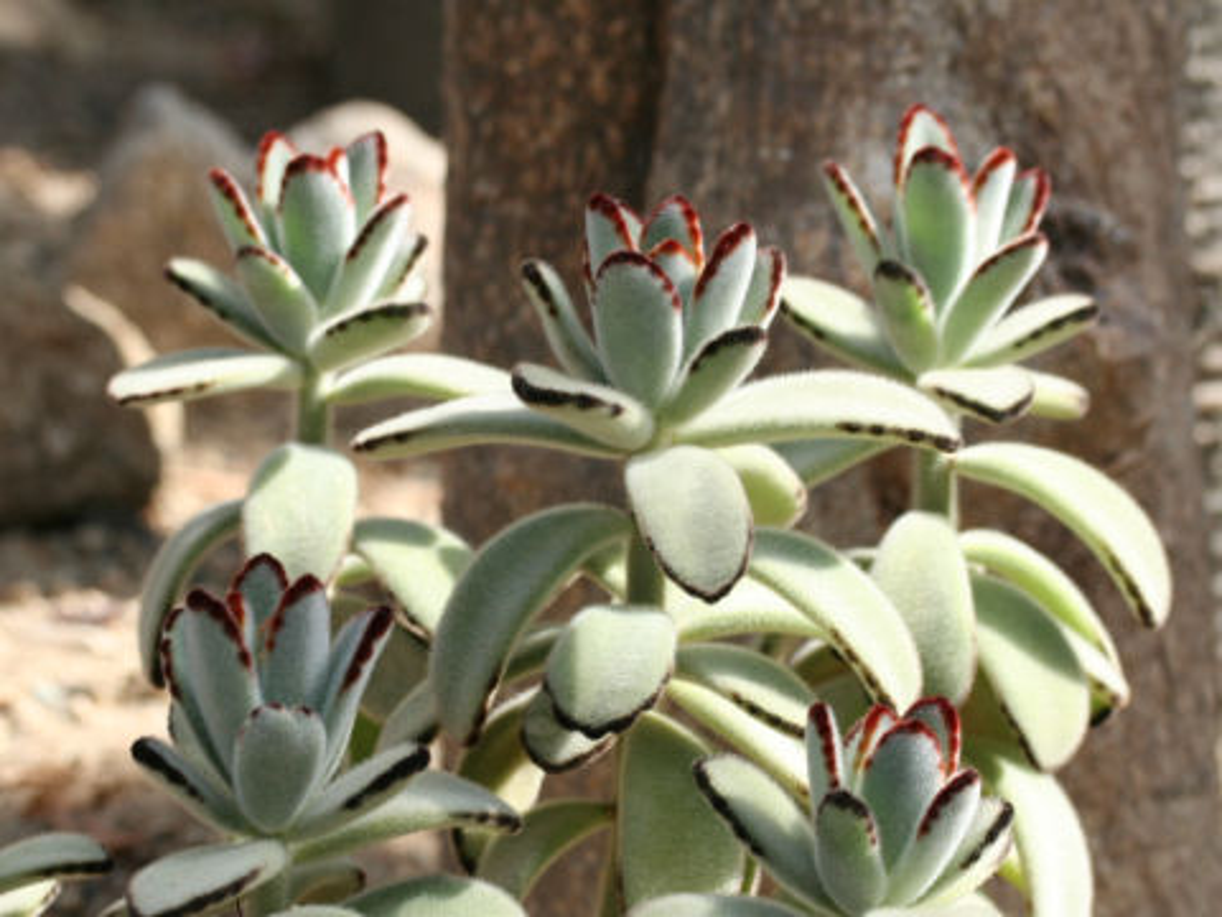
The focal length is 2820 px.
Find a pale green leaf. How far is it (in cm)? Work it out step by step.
Pixel: (510, 602)
Opposite edges: (439, 709), (581, 505)
Size in the image = √((581 - 439)² + (709 - 505)²) = 249 px
Real size ≈ 6.0 cm
Depth = focal length × real size / size in the image = 2820 × 6.0 / 249 = 68.0 cm
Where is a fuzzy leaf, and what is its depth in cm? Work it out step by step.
Pixel: (823, 413)
Opposite edges: (675, 434), (943, 413)
Size in the image = √((943 - 675)² + (434 - 413)²) = 269 px
Real size ≈ 6.5 cm
Depth = focal length × real size / size in the image = 2820 × 6.5 / 269 = 68.1 cm
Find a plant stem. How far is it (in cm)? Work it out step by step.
Pixel: (645, 574)
Opposite edges: (635, 531), (650, 604)
Size in the image = √((650 - 635)² + (604 - 531)²) = 75 px
Real size ≈ 1.9 cm
Depth = focal length × real size / size in the image = 2820 × 1.9 / 75 = 71.4 cm
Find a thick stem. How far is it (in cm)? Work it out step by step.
Pixel: (935, 485)
Opposite edges: (920, 449), (955, 526)
Size in the image = √((955 - 920)² + (526 - 449)²) = 85 px
Real size ≈ 2.3 cm
Depth = focal length × real size / size in the image = 2820 × 2.3 / 85 = 76.3 cm
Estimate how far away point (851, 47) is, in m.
0.910
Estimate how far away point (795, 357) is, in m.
0.909
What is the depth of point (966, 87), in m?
0.915
